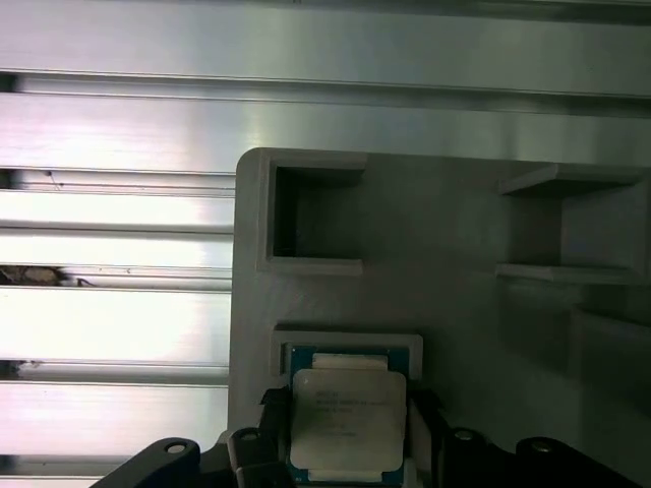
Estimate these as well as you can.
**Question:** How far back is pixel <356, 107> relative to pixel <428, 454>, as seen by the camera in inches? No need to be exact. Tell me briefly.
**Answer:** About 2 inches further away.

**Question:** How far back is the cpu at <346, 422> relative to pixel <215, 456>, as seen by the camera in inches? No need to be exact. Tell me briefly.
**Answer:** About 2 inches further away.

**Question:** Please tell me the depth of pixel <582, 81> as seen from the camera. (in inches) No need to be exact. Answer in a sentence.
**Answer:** The camera is 7 inches from pixel <582, 81>.

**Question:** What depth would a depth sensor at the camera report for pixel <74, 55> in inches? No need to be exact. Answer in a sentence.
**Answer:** The depth is 6 inches.

